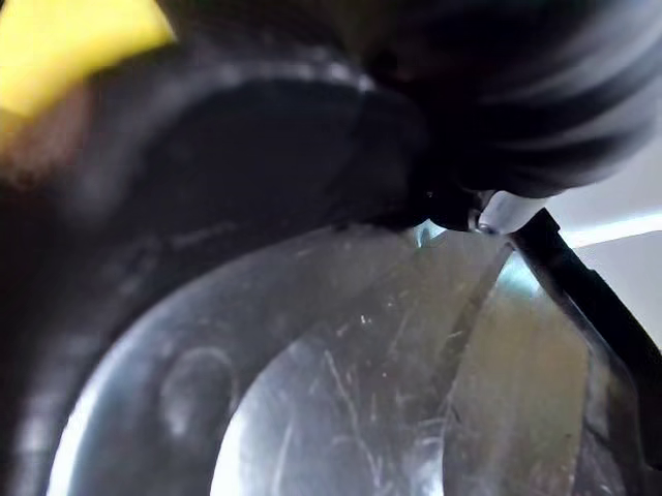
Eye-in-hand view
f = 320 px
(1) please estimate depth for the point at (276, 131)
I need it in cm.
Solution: The depth is 7.6 cm.
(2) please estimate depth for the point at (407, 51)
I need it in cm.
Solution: The depth is 4.9 cm.
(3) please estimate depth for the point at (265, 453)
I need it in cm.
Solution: The depth is 7.8 cm.
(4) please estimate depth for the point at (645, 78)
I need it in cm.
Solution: The depth is 4.2 cm.
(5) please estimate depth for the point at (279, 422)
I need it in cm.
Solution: The depth is 8.2 cm.
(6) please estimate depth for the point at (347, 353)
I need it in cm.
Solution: The depth is 9.6 cm.
